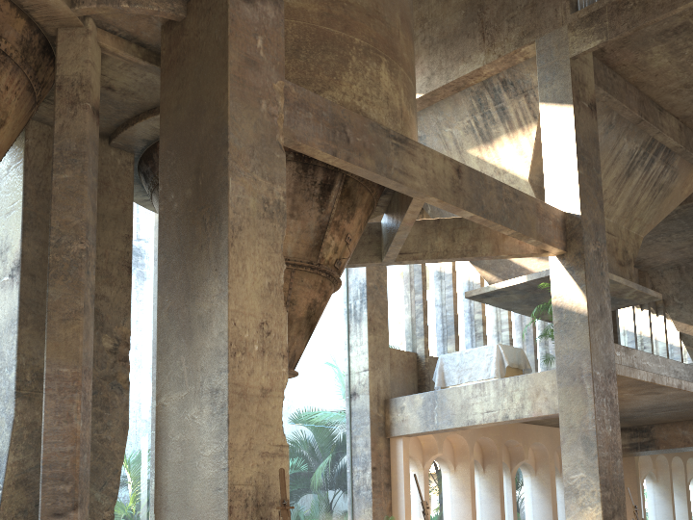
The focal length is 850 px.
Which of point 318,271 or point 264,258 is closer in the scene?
point 264,258

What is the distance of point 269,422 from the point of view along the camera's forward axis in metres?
7.00

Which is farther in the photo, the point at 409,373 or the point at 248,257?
the point at 409,373

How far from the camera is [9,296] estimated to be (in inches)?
383

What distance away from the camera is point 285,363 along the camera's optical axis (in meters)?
7.29

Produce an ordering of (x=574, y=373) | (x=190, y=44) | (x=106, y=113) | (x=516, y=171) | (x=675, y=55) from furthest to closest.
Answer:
(x=516, y=171) → (x=675, y=55) → (x=574, y=373) → (x=106, y=113) → (x=190, y=44)

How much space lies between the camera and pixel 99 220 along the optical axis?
10.5 metres

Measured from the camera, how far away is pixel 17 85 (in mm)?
8556

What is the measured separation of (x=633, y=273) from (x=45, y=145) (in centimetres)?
1817

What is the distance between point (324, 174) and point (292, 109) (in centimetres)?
137

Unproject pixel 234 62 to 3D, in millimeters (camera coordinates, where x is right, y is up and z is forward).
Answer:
(-956, 1678, 7759)

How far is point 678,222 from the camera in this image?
67.4 feet

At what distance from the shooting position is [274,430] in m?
7.02

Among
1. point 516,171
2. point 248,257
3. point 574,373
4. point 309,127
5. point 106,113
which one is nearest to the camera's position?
point 248,257

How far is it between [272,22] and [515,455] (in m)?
12.3

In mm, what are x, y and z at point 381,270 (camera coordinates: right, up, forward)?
(674, -201, 16329)

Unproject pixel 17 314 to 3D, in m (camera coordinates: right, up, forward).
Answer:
(-3.57, -0.61, 9.49)

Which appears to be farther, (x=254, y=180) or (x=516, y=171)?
(x=516, y=171)

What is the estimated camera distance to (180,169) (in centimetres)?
798

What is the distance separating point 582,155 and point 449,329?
17.6 feet

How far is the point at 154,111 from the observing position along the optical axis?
10.2 metres

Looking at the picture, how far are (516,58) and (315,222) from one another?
5.97 metres

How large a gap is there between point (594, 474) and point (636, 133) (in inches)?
306
